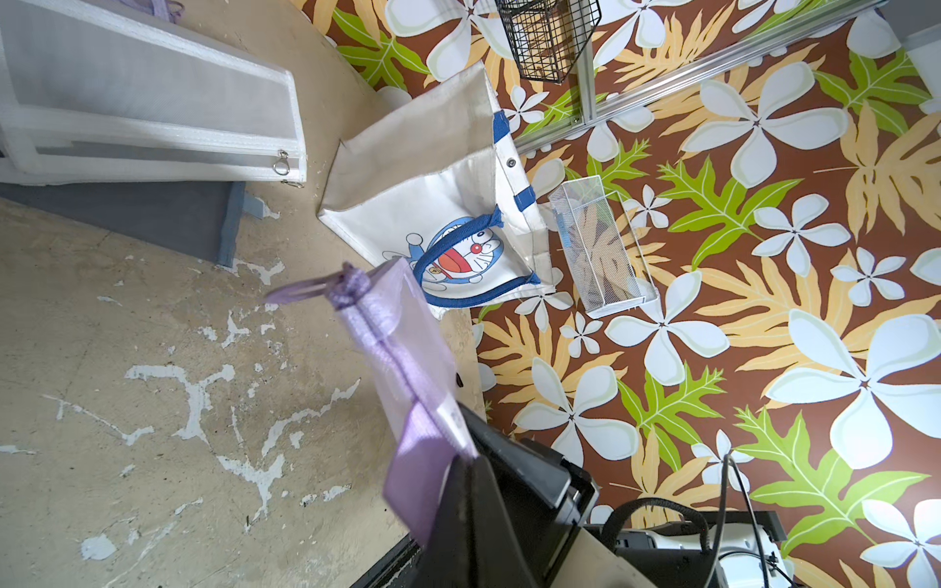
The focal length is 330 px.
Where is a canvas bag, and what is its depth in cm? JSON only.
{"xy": [429, 197], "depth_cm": 40.3}
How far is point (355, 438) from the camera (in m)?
0.396
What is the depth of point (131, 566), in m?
0.207
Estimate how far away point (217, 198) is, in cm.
30.5
